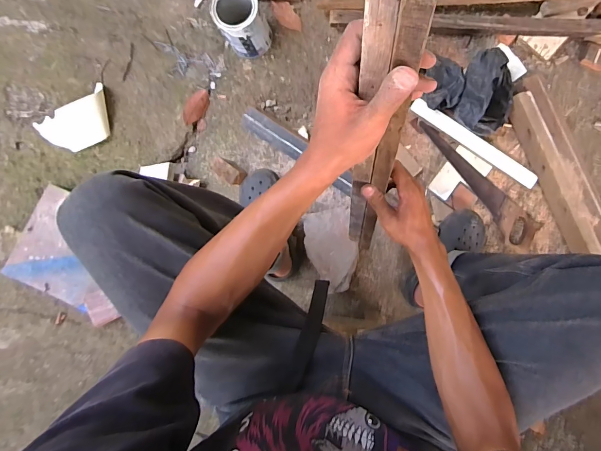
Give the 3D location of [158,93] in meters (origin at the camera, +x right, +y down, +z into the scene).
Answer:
(-0.371, -0.351, 0.987)

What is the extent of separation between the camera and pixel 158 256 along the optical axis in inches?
17.99

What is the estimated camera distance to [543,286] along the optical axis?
1.421 feet

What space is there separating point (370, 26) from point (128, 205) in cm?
34.4

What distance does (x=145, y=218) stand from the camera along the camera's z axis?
1.475 feet

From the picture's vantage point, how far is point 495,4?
2.790 feet

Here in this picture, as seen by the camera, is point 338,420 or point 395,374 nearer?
point 338,420

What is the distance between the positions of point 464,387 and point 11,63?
1.300 m

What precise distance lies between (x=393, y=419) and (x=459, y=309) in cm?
17.2

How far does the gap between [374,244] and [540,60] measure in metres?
0.634

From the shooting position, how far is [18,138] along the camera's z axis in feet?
3.309

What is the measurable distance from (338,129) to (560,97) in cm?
86.6

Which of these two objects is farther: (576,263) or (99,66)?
(99,66)

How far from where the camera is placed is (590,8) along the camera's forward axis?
809 mm

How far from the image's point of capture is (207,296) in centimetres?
39.3

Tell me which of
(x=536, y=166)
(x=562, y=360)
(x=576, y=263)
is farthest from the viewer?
(x=536, y=166)

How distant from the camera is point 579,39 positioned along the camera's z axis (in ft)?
2.752

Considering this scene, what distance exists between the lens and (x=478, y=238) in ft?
2.668

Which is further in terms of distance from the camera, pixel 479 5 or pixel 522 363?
pixel 479 5

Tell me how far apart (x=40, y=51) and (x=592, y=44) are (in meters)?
1.446

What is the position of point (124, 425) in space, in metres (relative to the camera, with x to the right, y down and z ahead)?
(-0.130, 0.151, 0.282)

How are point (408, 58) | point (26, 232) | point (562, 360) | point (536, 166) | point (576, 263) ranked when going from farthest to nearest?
1. point (26, 232)
2. point (536, 166)
3. point (576, 263)
4. point (562, 360)
5. point (408, 58)

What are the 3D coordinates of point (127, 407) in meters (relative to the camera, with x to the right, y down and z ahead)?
(-0.131, 0.140, 0.288)
